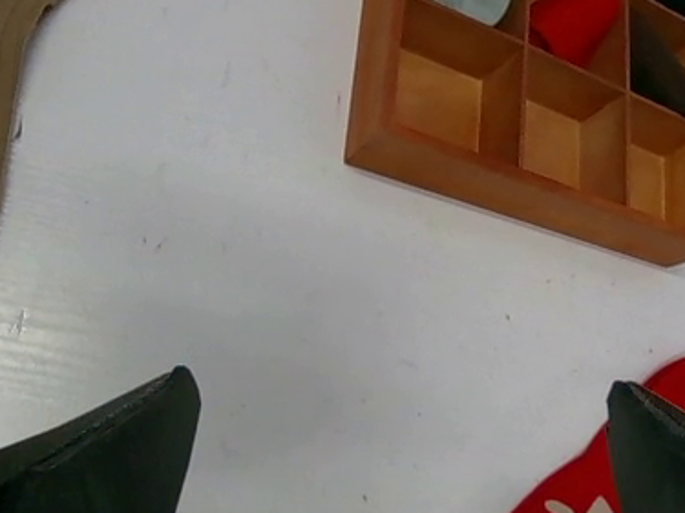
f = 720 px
Using depth, how far is the surface at x=384, y=50 from the surface at x=532, y=395 in cm?
approx 21.9 cm
Using depth, how far is the surface at x=514, y=203 from the surface at x=643, y=378 in cm?
approx 15.6 cm
Using depth, how far is the surface at x=238, y=190 from the surface at x=384, y=254 in cm?
approx 8.7 cm
Along the viewing direction, how far away is the surface at x=384, y=50 in cm?
The camera is 39.7 cm from the surface at x=384, y=50.
What's the distance to the surface at x=532, y=395 from the camera position in cm?
That's 42.3 cm.
